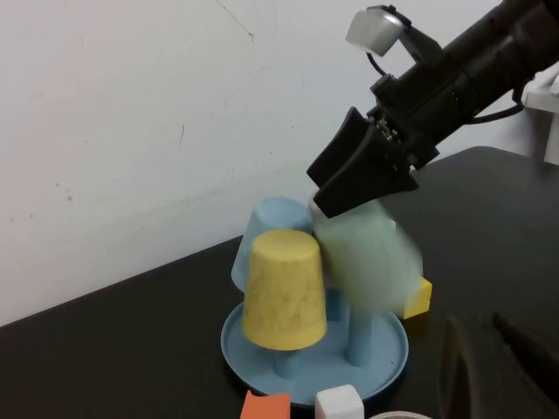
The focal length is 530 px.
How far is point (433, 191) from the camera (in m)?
1.021
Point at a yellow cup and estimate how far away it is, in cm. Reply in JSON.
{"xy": [284, 312], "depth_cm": 46.4}
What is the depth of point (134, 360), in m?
0.553
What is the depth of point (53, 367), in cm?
53.7
